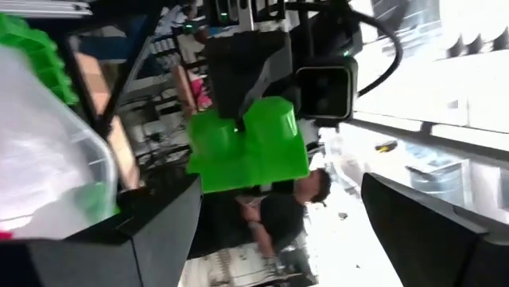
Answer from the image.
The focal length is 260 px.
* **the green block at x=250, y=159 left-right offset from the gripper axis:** left by 11 mm
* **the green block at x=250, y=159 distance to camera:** 133 mm
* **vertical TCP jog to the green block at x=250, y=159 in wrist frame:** up by 2 mm
